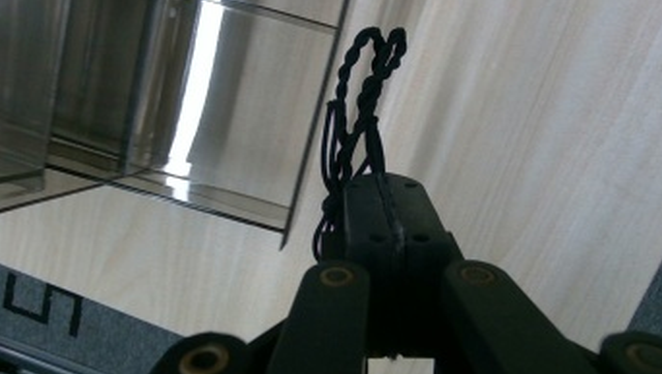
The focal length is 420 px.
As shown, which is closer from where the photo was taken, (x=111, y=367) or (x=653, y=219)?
(x=653, y=219)

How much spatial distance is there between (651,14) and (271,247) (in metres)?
0.198

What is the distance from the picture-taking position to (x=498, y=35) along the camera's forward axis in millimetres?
177

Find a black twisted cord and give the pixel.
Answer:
(368,92)

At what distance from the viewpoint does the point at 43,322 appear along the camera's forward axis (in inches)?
45.97

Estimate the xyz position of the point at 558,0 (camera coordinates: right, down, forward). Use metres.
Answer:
(0.096, -0.078, 0.171)

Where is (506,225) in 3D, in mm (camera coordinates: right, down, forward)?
(82, 18, 194)

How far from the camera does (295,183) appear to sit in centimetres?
20.6

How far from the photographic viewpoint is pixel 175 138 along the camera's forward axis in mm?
211

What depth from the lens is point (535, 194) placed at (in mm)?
189

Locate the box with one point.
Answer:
(82, 70)

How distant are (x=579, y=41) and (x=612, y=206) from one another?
75 mm

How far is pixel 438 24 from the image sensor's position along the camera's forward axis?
7.10 inches

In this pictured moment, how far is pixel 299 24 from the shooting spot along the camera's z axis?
0.190m

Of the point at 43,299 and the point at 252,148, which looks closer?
the point at 252,148

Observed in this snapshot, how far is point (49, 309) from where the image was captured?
1154 millimetres

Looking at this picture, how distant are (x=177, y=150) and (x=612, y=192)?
0.207 m

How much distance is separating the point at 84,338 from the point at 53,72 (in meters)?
1.248

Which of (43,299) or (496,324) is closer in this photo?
(496,324)
